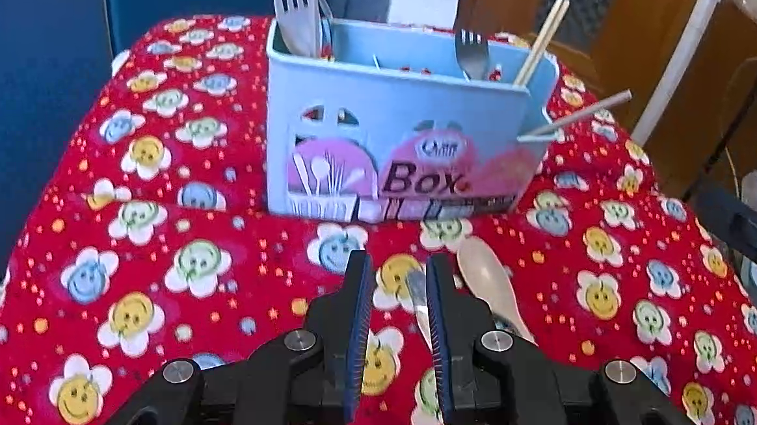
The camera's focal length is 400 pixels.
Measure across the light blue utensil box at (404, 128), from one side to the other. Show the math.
Physical size ≈ 12.5 cm
Opposite edges: (395, 218), (415, 28)
Size in the image = sqrt((415 - 395)^2 + (218 - 28)^2) = 191 px
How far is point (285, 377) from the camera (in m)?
0.07
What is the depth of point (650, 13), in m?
1.23
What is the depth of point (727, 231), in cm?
12.5
